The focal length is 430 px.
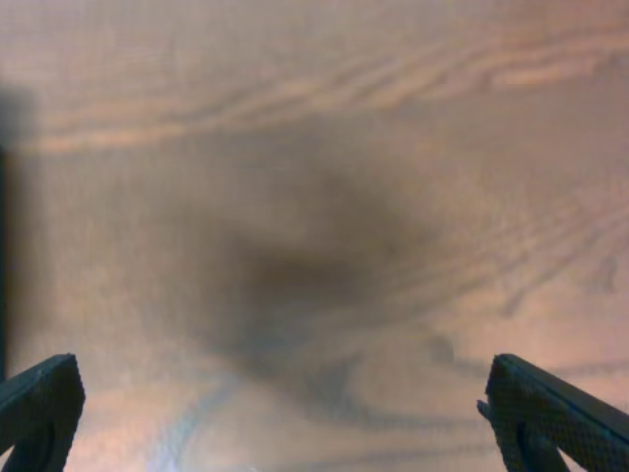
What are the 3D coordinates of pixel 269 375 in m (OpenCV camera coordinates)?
(-0.027, 0.081, 0.247)

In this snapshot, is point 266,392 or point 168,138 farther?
point 168,138

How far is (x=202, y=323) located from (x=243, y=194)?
9.3cm

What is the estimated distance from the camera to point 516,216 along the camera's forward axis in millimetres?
311

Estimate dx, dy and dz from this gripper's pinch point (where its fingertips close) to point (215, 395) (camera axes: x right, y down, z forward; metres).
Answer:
(-0.049, 0.056, 0.144)

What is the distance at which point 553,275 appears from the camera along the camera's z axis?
0.294 meters

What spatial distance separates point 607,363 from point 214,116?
310mm

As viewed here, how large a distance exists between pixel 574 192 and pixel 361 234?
6.49 inches

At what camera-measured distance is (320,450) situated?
0.234 meters

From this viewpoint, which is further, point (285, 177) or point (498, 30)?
point (498, 30)

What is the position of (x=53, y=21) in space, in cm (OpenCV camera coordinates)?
(-22.5, -18.5, 34.5)

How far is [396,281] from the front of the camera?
0.920ft

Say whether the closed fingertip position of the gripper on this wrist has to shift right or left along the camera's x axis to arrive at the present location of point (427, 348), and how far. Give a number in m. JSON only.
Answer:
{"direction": "right", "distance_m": 0.076}

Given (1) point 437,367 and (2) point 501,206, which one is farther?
(2) point 501,206

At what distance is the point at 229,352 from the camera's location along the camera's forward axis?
249mm

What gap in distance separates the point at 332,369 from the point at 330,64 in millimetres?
243

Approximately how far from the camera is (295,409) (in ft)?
0.790

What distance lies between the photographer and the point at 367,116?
1.100ft

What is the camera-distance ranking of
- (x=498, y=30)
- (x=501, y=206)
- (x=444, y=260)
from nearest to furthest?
1. (x=444, y=260)
2. (x=501, y=206)
3. (x=498, y=30)

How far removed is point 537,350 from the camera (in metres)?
0.271

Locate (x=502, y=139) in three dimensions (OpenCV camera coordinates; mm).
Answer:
(144, -74, 339)

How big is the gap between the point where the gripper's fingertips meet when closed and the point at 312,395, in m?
0.161

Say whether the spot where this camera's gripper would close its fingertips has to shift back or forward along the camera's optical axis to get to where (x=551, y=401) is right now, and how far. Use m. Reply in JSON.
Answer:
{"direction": "back", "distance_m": 0.017}

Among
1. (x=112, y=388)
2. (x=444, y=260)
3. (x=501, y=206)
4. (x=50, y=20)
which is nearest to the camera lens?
(x=112, y=388)

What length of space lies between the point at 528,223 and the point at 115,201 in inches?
11.33

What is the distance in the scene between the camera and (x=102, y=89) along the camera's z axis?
320 millimetres

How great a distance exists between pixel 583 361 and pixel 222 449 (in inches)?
8.74
